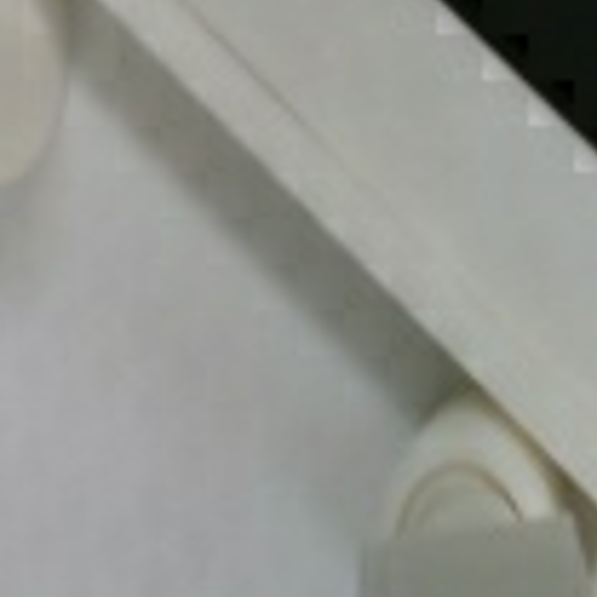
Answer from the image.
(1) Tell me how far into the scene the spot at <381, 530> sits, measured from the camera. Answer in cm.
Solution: I'd estimate 15.2 cm.
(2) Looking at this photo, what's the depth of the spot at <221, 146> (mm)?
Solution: Maybe 184 mm.
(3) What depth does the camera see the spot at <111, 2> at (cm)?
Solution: The camera is 16.0 cm from the spot at <111, 2>.
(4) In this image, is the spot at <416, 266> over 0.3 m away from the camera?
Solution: no
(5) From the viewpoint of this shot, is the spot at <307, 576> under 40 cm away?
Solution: yes
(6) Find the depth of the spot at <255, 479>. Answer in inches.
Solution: The camera is 7.3 in from the spot at <255, 479>.
